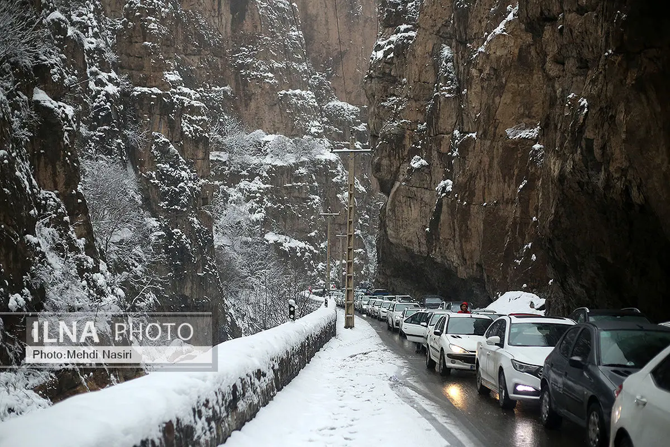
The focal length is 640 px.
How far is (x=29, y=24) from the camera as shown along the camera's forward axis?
2164 cm

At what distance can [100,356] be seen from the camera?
19297 mm

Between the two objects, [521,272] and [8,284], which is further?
[521,272]

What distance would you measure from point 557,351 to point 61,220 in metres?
19.8

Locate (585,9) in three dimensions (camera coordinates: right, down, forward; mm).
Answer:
(8154, -6957, 20922)

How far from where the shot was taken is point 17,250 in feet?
57.9

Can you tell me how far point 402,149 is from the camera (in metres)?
61.3

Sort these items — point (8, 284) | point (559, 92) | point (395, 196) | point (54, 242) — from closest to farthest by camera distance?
point (8, 284) < point (54, 242) < point (559, 92) < point (395, 196)

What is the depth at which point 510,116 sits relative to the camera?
3981cm

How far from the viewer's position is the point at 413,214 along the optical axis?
5859 centimetres

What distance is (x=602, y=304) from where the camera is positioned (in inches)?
886

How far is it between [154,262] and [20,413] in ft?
145

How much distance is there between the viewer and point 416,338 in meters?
23.7

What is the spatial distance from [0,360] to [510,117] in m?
32.6

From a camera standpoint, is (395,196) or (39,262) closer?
(39,262)

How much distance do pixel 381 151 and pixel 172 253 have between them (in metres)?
22.5

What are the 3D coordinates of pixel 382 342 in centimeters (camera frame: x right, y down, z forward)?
(180, 455, 2456)

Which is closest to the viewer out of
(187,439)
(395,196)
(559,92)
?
(187,439)

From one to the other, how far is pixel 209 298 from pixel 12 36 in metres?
44.9

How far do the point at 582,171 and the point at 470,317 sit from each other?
7.34 m

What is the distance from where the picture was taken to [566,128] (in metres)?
23.4

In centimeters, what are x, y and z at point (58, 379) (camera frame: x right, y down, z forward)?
(-691, 390, 1611)

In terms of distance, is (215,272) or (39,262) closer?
(39,262)
